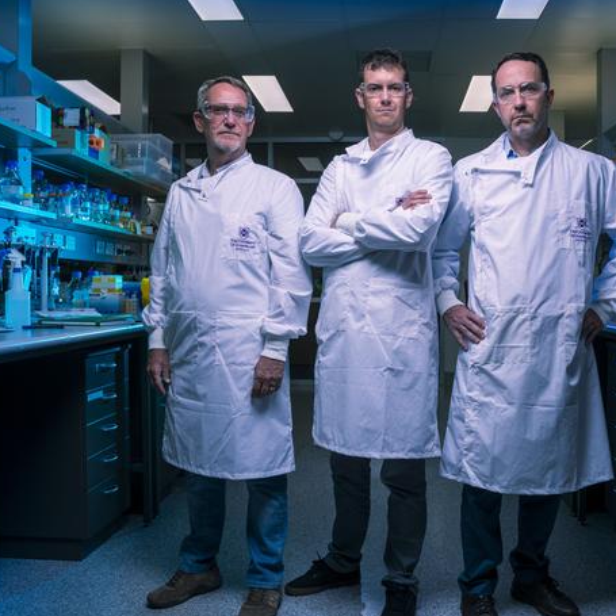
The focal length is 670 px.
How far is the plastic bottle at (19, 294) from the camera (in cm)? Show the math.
Edge pixels: (16, 249), (16, 329)
Physical size ≈ 27.7 cm
Size in pixels = 329 - 249 = 80 px
Depth = focal length * physical size / size in pixels = 670 * 27.7 / 80 = 232.0 cm
